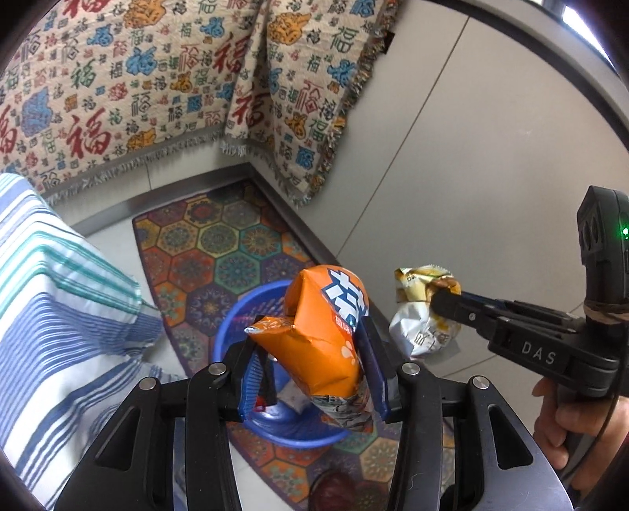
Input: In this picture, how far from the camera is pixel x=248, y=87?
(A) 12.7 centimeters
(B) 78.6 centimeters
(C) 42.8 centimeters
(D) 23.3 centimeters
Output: C
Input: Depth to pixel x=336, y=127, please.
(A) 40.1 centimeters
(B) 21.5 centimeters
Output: A
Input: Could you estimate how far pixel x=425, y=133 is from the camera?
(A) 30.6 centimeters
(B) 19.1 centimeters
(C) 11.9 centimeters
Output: A
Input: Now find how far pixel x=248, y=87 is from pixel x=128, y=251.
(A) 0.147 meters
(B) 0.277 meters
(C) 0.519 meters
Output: C
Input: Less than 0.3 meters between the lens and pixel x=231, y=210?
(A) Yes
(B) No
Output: B
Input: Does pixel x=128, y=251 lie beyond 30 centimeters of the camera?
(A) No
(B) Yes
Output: B
